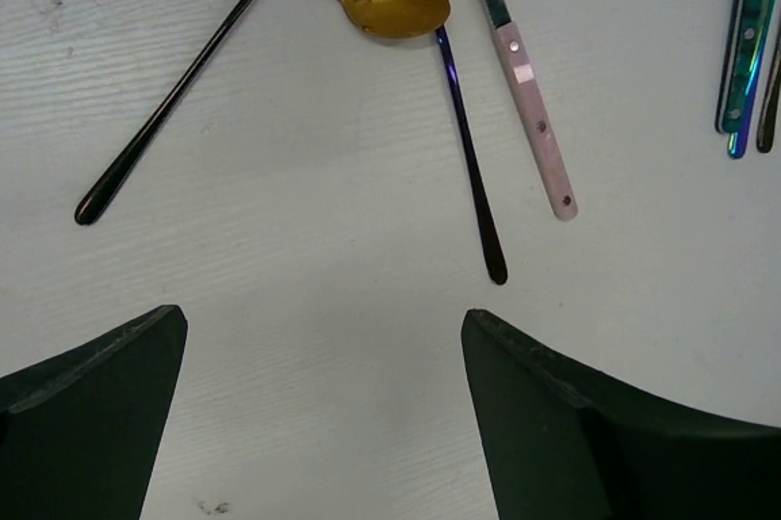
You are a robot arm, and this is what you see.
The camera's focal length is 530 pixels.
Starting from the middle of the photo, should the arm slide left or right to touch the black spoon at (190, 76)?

left

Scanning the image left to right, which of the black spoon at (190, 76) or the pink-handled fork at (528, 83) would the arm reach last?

the pink-handled fork

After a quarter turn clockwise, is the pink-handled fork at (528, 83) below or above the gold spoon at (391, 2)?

below

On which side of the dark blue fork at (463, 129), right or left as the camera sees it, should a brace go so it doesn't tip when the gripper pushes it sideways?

right

